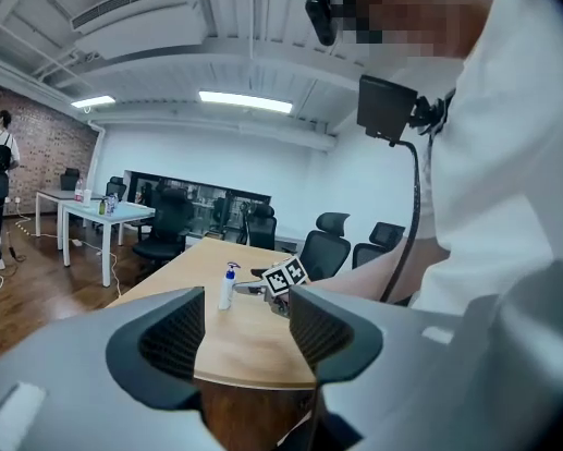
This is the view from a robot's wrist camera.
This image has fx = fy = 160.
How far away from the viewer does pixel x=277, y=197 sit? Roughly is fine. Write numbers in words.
nine feet
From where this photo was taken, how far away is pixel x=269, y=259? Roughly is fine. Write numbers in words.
four feet
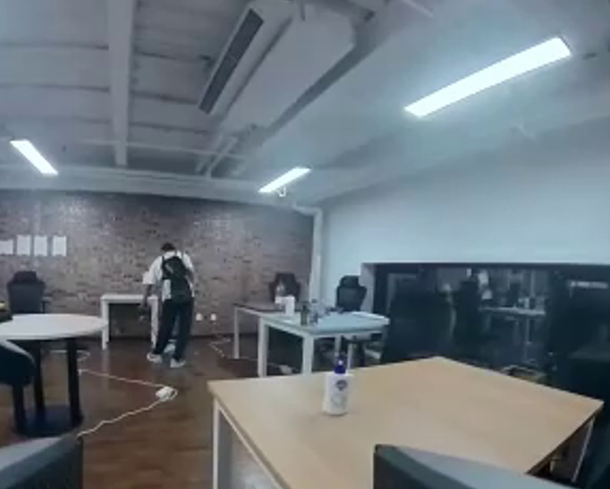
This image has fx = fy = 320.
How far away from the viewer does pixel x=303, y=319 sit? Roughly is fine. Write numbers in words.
seven feet
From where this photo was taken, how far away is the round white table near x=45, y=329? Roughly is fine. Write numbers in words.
five feet
